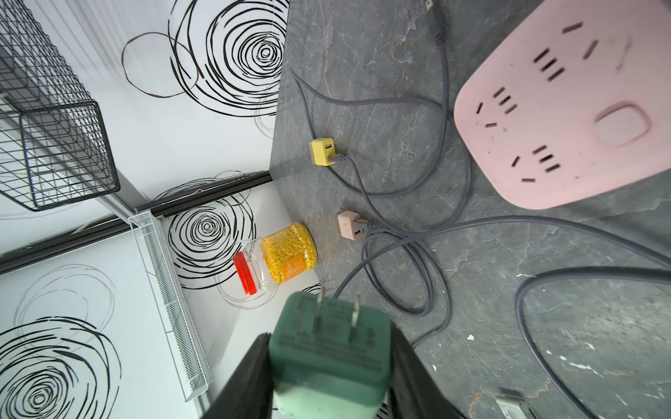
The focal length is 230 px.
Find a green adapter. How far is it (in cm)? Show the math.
Pixel: (329, 346)
Edges: (269, 355), (390, 355)
Apparent size = 390 - 269 = 121 px
True size ≈ 4.1 cm
Distance from the camera = focal length * true size / apparent size = 230 * 4.1 / 121 = 7.8 cm
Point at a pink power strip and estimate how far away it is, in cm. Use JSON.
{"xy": [562, 108], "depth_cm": 12.9}
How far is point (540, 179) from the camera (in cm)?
14.8
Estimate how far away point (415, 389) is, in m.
0.066
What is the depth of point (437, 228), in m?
0.267
